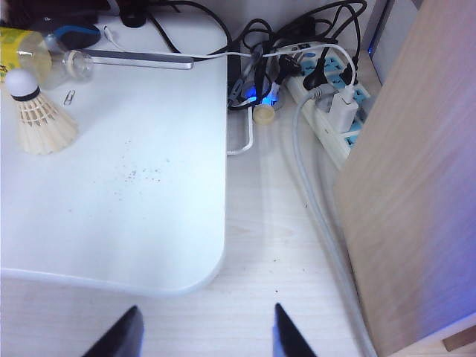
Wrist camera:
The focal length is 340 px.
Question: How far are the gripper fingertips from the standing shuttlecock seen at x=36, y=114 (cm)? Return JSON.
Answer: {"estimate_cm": 31.6}

